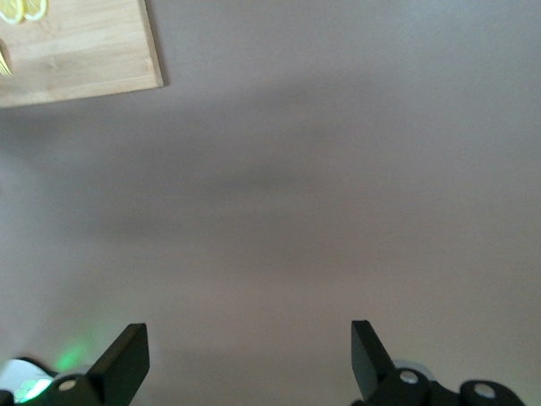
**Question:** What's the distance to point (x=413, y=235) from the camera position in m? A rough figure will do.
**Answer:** 0.49 m.

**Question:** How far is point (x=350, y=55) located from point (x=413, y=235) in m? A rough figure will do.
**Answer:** 0.26 m.

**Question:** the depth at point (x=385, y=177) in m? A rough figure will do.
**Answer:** 0.47 m.

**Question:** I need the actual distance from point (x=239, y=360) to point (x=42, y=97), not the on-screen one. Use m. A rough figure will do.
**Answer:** 0.59 m.

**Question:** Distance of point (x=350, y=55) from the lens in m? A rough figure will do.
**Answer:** 0.42 m.

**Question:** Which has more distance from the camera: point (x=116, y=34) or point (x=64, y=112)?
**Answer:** Point (x=64, y=112).

